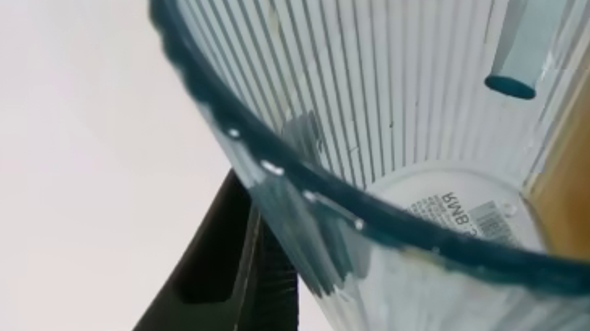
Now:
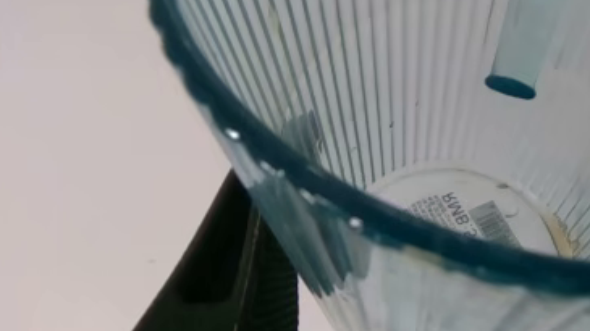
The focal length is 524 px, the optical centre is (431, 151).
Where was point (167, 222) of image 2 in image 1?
[8, 175]
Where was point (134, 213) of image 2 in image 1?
out of view
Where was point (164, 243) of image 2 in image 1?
[1, 199]
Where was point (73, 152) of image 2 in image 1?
out of view
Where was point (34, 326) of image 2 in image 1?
out of view
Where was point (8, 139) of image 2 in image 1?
out of view
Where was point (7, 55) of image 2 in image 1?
out of view
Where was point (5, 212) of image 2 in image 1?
out of view
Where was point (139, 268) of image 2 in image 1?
out of view
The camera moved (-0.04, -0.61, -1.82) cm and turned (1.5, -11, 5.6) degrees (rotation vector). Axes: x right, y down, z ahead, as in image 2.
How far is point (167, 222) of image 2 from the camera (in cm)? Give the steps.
In image 1: (8, 175)
Lens distortion: too large to triangulate
Estimated depth ≈ 40.4 cm
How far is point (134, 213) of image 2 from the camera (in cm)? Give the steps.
In image 1: out of view, so can't triangulate
Estimated depth ≈ 40.3 cm
